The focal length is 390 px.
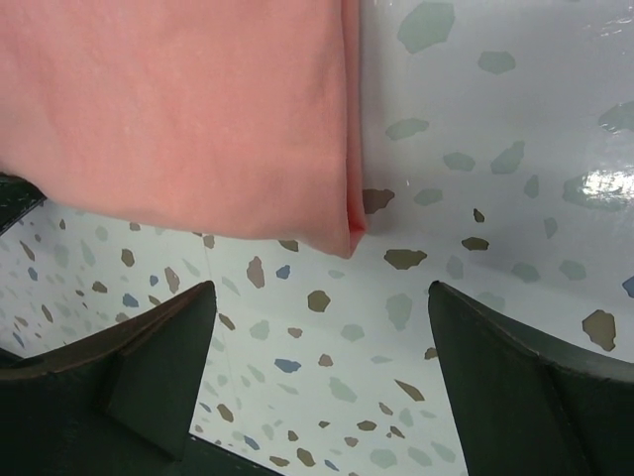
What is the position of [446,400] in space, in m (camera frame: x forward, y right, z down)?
(0.203, 0.063, 0.081)

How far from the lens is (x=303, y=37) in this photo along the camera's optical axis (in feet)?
0.44

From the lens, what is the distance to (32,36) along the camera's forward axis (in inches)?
7.40

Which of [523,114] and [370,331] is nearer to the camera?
[523,114]

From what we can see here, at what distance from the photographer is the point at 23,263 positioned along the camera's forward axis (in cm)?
33.7

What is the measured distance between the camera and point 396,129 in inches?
6.01

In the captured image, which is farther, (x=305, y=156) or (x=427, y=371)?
(x=427, y=371)

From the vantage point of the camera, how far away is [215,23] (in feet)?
0.48

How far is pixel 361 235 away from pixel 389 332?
2.34 inches

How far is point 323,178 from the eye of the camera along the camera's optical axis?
0.15 meters

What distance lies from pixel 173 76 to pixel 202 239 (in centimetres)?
9.3

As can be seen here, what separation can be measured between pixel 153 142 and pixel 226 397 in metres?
0.20

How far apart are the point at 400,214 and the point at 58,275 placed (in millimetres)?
297

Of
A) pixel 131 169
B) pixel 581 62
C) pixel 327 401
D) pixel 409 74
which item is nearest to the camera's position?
pixel 581 62

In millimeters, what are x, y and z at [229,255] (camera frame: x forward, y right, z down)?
(223, -55, 6)

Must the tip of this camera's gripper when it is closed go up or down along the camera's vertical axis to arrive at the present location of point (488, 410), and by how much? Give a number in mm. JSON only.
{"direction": "down", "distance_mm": 23}

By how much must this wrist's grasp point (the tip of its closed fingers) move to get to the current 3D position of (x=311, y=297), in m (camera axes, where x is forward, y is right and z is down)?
(0.062, -0.006, 0.011)

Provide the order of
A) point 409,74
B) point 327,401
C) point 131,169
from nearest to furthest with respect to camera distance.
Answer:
point 409,74 < point 131,169 < point 327,401

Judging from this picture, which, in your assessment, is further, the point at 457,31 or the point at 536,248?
the point at 536,248

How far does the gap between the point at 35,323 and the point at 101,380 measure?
399 millimetres

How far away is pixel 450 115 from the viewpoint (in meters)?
0.14

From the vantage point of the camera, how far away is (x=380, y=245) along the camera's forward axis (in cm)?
17.9

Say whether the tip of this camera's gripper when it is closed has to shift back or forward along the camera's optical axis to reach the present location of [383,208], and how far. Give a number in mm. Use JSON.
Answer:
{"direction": "forward", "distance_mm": 20}

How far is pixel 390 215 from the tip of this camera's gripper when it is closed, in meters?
0.05

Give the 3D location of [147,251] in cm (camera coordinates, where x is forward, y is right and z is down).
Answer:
(25.5, -11.7, 0.5)

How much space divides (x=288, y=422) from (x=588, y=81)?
0.26 meters

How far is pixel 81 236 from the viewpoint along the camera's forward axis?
28.0 cm
